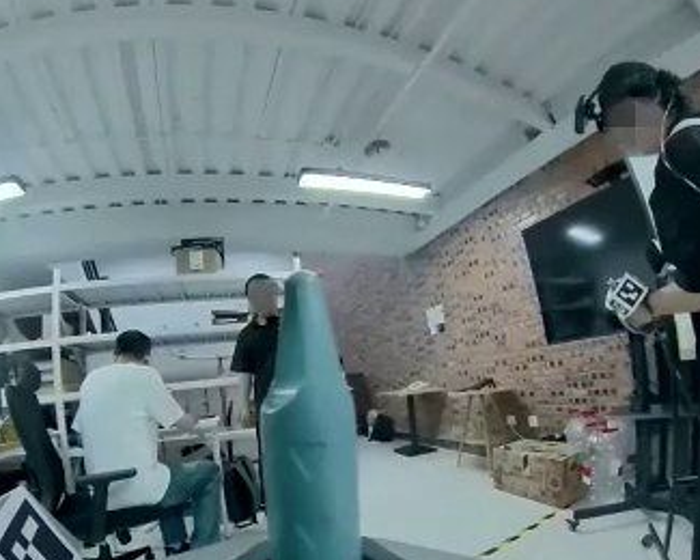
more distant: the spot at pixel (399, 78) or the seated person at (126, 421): the spot at pixel (399, 78)
